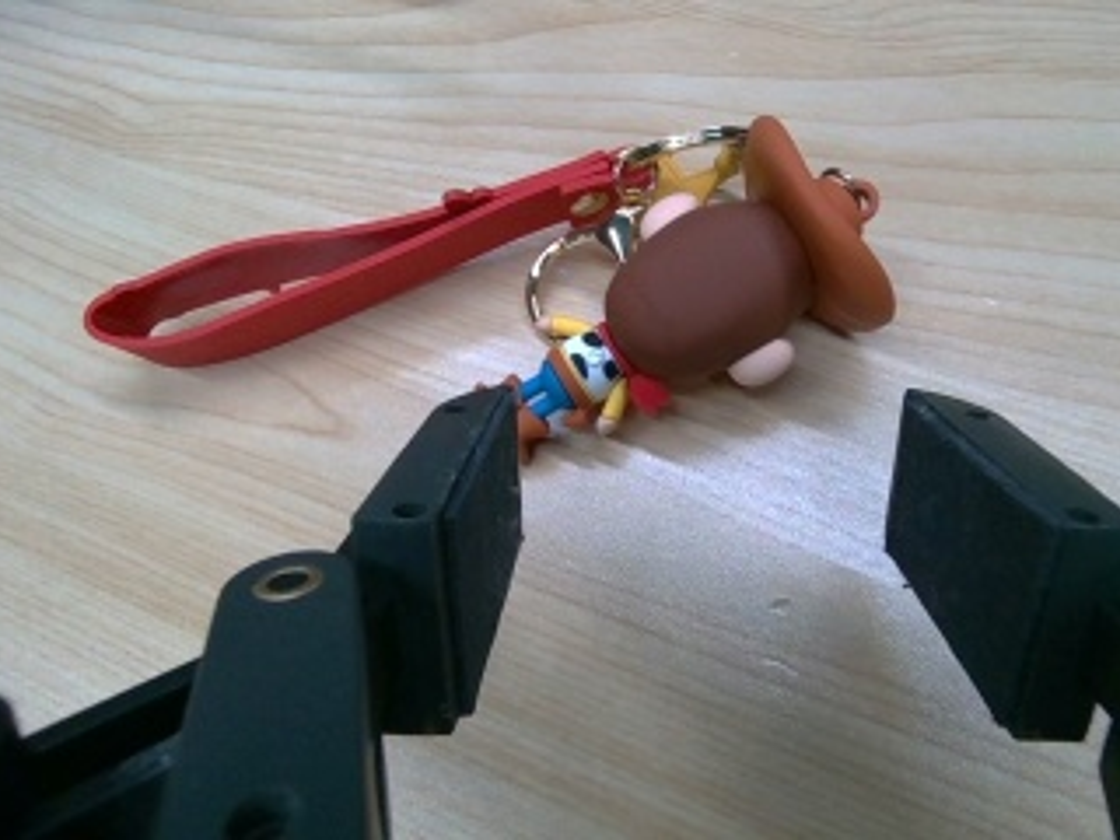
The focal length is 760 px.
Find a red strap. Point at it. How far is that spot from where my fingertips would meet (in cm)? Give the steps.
Where the fingertips would meet: pixel (703, 463), depth ≈ 11.2 cm
Red strap: pixel (358, 264), depth ≈ 14.7 cm
Ahead = object depth - fingertip depth = 14.7 - 11.2 = 3.5 cm
Right of the fingertips ≈ -6.4 cm
Down from the fingertips ≈ -3.7 cm
Straight-line distance = sqrt(ahead^2 + right^2 + down^2) = sqrt(3.5^2 + (-6.4)^2 + (-3.7)^2) = 8.2 cm
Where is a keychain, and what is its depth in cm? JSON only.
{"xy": [733, 267], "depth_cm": 12.6}
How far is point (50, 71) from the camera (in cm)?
21.1
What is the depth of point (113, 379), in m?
0.154
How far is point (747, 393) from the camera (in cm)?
13.8
